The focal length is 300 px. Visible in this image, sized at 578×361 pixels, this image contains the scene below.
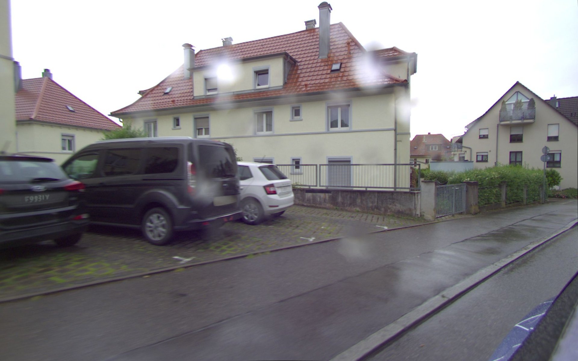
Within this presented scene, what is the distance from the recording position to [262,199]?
702cm

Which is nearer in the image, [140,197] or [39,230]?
[39,230]

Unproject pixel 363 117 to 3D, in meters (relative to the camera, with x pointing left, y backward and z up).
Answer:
(-3.81, -14.46, 2.80)

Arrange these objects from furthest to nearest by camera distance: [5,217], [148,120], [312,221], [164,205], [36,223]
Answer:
1. [148,120]
2. [312,221]
3. [164,205]
4. [36,223]
5. [5,217]

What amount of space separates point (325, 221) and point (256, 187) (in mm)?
2015

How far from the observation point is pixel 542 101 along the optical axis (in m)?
32.5

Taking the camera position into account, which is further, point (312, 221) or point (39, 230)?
point (312, 221)

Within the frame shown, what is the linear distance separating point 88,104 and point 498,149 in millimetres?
45158

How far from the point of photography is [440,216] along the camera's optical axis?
33.2ft

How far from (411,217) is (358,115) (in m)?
6.57

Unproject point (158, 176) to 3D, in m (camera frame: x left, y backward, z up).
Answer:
(2.12, -5.02, 0.00)

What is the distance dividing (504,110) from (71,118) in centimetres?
4393

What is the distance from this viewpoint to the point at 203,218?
4.89 metres

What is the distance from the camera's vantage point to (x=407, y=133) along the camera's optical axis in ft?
52.6

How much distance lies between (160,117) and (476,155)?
118ft

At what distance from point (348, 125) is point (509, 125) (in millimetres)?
30046

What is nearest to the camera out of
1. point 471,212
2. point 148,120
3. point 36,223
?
point 36,223

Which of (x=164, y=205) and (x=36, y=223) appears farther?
(x=164, y=205)

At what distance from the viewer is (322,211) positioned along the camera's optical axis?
930 centimetres

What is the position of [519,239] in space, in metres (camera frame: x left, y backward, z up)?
(-5.60, -7.15, -1.43)

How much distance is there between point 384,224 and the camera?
25.9 ft

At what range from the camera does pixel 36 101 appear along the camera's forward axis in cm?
2457

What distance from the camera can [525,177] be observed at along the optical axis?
49.0ft
